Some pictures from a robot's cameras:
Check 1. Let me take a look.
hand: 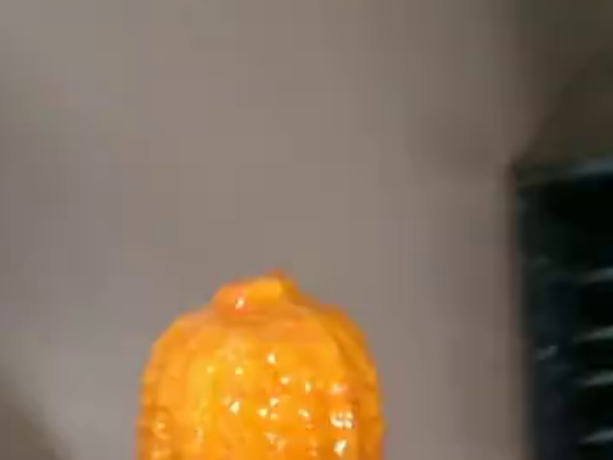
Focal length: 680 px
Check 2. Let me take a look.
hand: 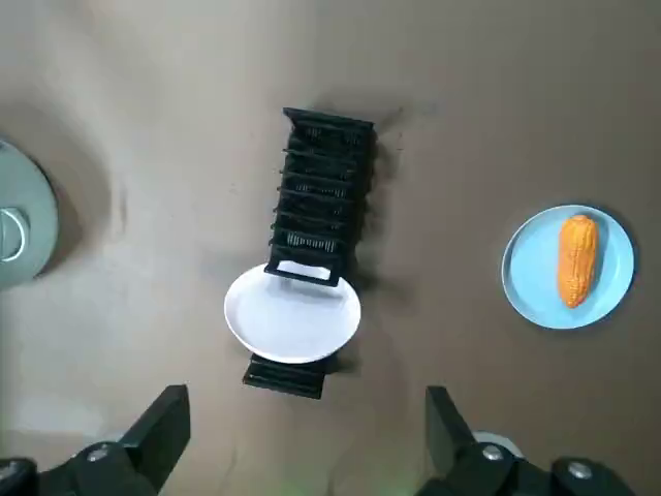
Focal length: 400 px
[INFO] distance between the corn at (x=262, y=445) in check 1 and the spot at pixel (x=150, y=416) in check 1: 0.8 inches
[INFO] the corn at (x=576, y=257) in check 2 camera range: 22.2 inches
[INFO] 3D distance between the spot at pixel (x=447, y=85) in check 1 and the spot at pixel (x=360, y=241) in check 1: 4.0 inches
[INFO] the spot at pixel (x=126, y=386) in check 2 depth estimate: 27.9 inches
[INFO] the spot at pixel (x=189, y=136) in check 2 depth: 24.3 inches
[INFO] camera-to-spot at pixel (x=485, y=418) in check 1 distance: 16.2 inches
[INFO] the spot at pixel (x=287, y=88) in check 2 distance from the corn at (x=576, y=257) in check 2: 19.1 inches
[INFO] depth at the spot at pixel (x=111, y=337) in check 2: 27.3 inches
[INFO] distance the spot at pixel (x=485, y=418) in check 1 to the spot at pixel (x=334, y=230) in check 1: 5.9 inches
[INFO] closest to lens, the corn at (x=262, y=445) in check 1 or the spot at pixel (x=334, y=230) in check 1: the corn at (x=262, y=445) in check 1
